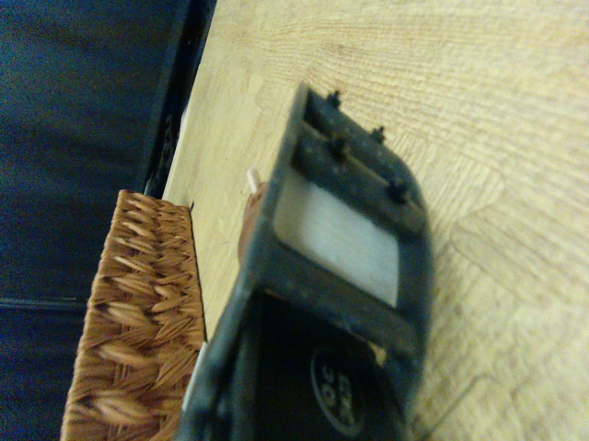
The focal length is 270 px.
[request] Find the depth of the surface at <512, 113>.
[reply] 0.07m from the camera.
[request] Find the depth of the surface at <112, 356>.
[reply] 0.17m from the camera.
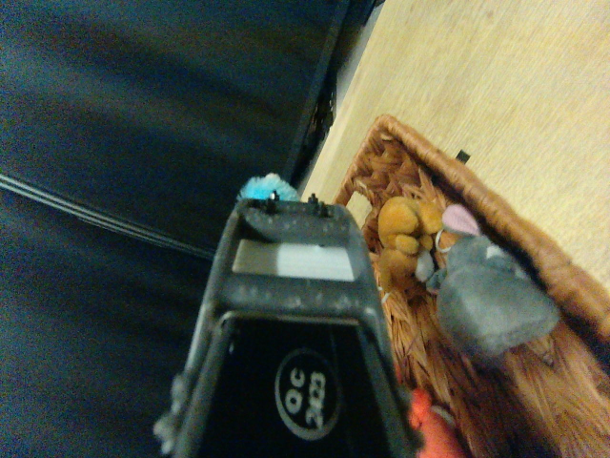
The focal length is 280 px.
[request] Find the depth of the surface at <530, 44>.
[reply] 0.18m from the camera.
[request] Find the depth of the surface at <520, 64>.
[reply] 0.19m from the camera.
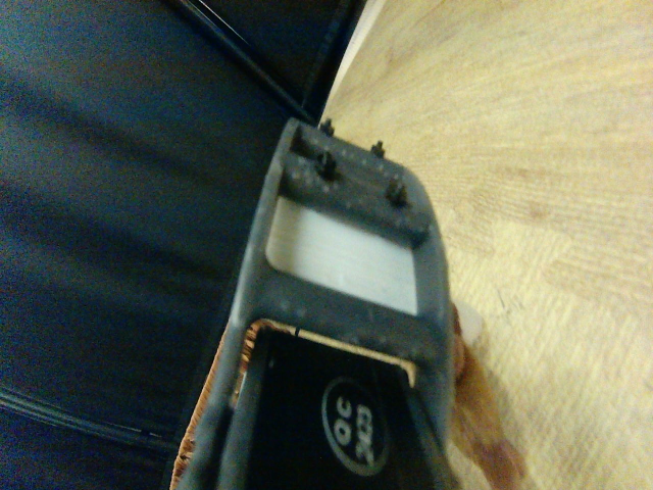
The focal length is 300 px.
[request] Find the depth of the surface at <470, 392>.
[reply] 0.13m from the camera.
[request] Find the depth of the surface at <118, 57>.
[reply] 0.55m from the camera.
